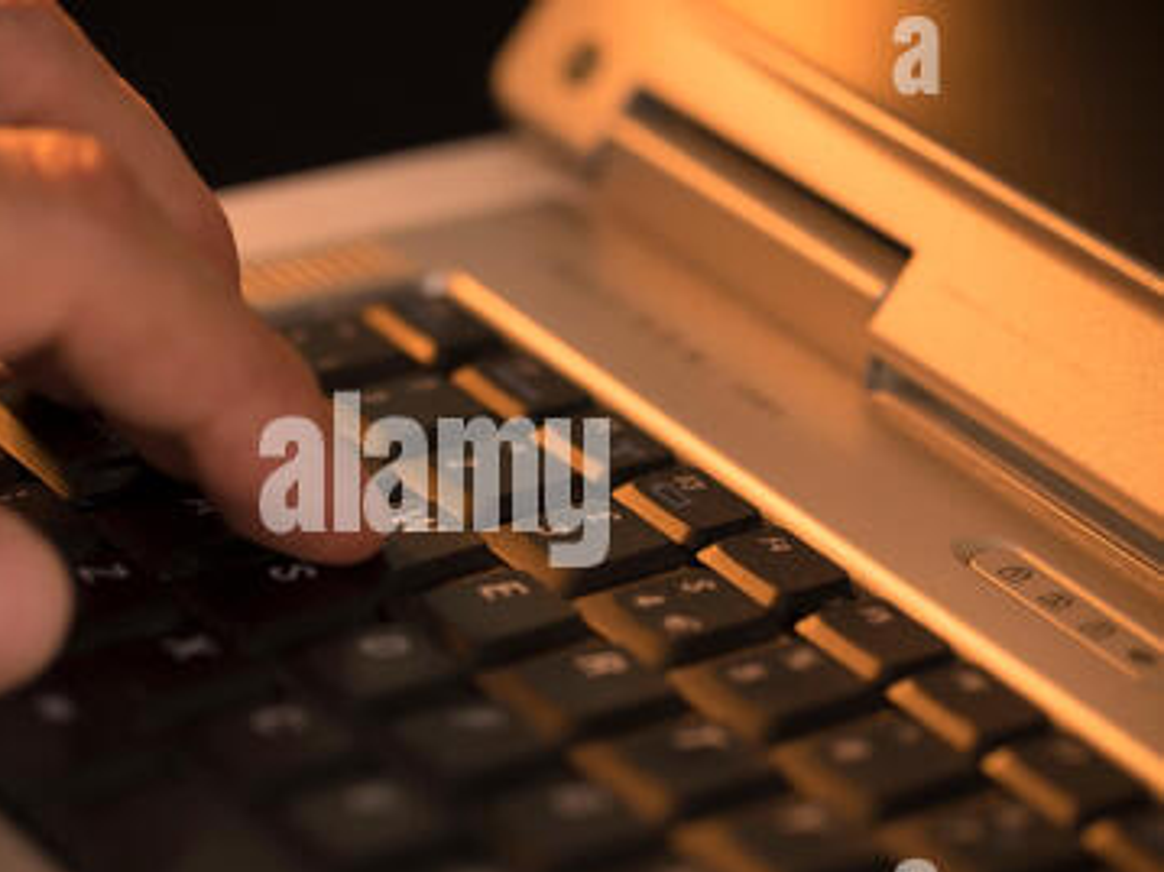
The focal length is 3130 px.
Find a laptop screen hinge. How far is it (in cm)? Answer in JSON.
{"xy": [750, 228], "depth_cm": 41.6}
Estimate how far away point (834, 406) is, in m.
0.399
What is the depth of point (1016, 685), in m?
0.343
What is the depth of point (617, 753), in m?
0.328
